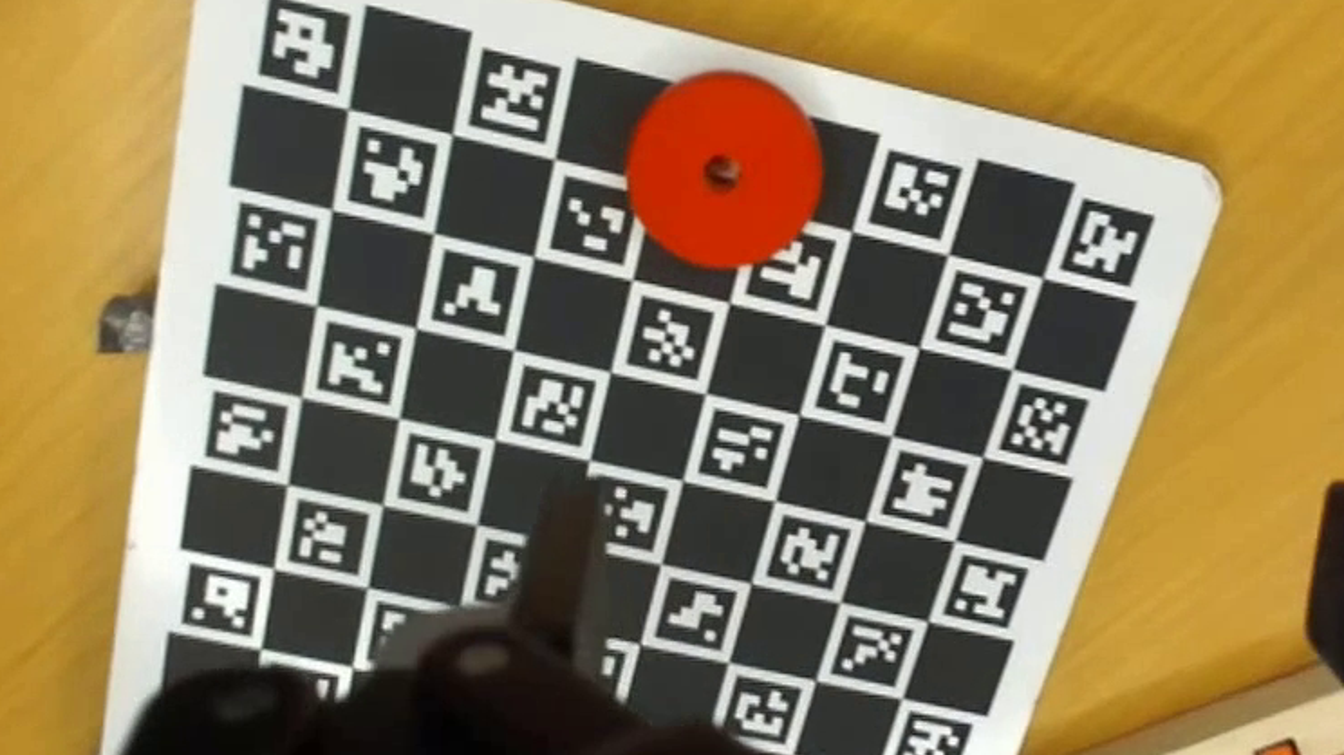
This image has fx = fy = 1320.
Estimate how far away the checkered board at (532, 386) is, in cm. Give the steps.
Actual span ≈ 19.9 cm
Edges: (156, 339), (1122, 462)
Span in pixels = √((1122 - 156)² + (462 - 339)²) = 974 px
Distance from the camera = focal length · actual span / span in pixels = 1320 · 19.9 / 974 = 27.0 cm
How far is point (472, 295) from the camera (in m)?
0.264
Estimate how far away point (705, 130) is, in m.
0.245
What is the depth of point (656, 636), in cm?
28.9
